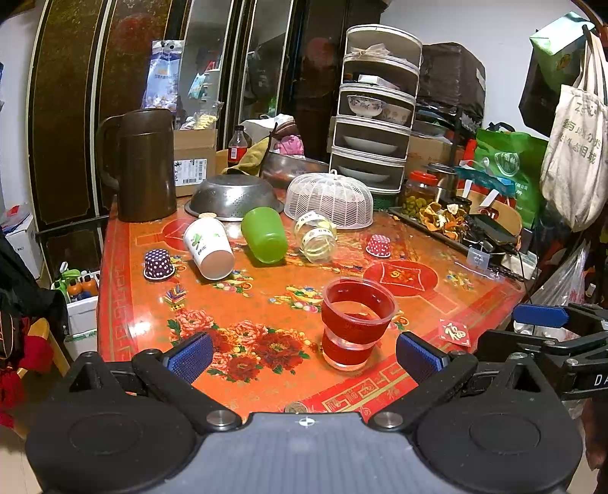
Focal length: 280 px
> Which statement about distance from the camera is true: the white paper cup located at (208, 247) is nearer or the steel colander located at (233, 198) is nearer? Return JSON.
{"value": "the white paper cup is nearer"}
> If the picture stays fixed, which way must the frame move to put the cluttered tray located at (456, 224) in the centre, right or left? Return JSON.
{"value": "right"}
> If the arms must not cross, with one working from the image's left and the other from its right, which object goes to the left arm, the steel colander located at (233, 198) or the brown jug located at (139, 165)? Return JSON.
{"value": "the brown jug"}
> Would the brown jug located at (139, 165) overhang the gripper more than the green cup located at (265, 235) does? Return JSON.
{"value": "yes"}
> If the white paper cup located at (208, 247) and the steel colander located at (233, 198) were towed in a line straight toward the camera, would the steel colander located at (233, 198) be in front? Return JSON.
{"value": "no"}
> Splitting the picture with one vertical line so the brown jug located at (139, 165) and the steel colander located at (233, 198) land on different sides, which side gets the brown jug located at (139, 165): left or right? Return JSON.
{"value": "left"}
